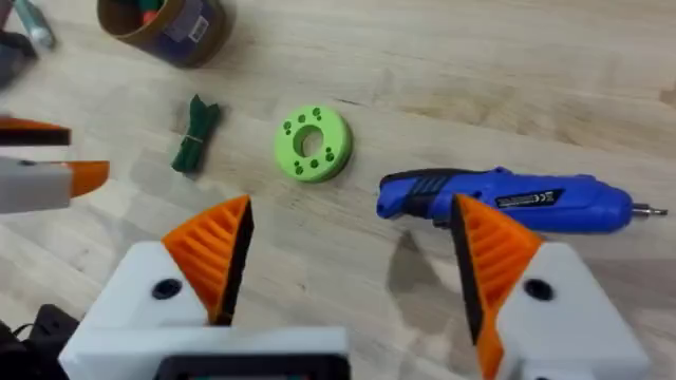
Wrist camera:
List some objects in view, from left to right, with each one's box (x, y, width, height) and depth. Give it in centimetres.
1. grey-green marker: [14, 0, 41, 49]; 70.0 cm
2. brown cylindrical container: [97, 0, 128, 66]; 48.7 cm
3. dark green cloth bundle: [172, 95, 49, 78]; 49.9 cm
4. green plastic ring: [275, 106, 77, 77]; 42.3 cm
5. blue electric screwdriver: [377, 167, 291, 66]; 29.8 cm

